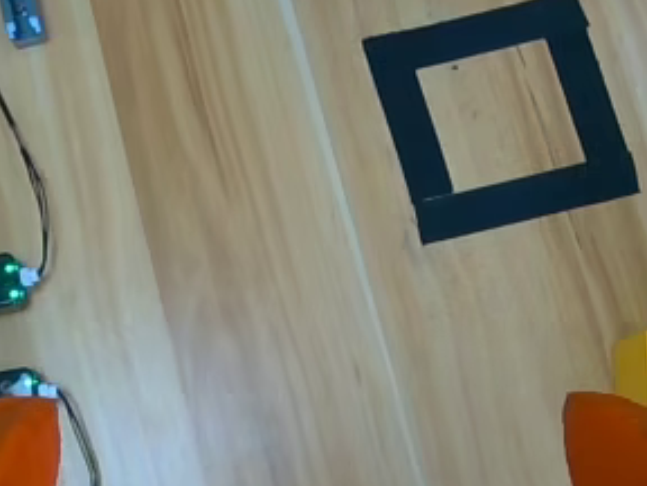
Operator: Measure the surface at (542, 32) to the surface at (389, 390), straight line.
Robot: 18.2 cm
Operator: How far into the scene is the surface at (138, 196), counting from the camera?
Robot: 40.4 cm
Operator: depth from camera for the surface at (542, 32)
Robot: 43.2 cm
